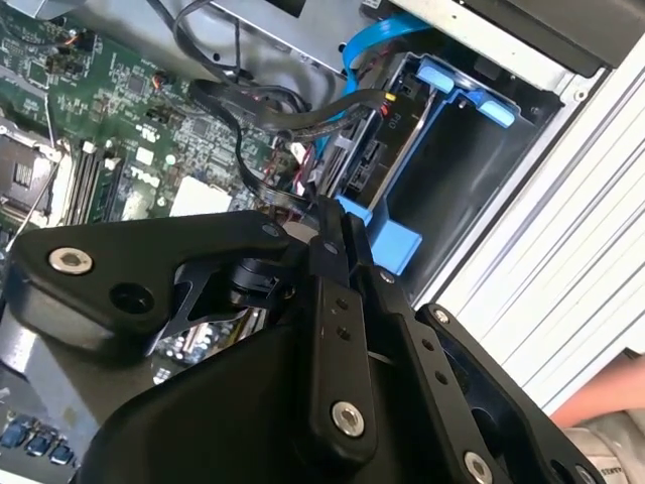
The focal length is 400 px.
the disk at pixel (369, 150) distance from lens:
198 mm
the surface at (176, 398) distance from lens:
63 mm
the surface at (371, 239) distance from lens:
218 mm
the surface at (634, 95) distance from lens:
302 mm
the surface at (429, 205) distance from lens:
266 mm
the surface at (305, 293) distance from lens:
97 mm
